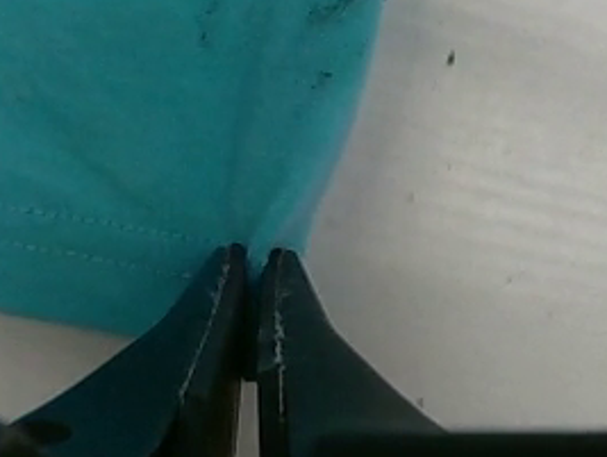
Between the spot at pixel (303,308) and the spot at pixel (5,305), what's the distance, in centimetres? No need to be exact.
About 6 centimetres apart.

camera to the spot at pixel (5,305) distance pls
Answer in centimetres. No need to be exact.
About 16 centimetres from the camera.

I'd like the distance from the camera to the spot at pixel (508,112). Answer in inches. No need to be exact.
The camera is 6 inches from the spot at pixel (508,112).

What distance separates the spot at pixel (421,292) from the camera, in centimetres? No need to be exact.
Maybe 16 centimetres.

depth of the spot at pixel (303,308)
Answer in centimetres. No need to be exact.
12 centimetres, roughly.

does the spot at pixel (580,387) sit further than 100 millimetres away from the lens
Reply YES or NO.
YES.

